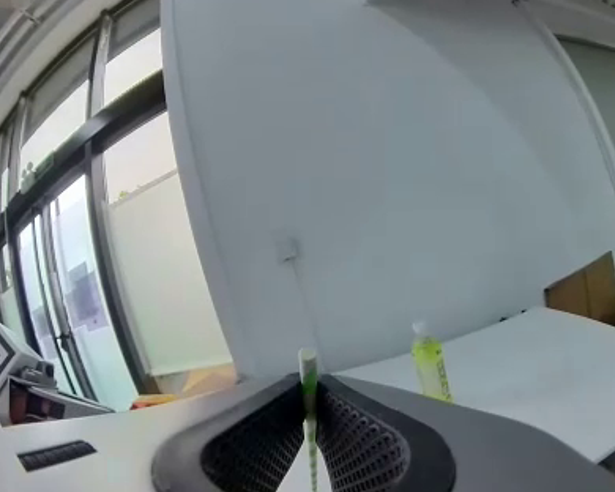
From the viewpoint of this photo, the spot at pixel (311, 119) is 94 cm away.
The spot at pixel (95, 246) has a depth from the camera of 135 cm.
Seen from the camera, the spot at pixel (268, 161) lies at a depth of 95 cm.
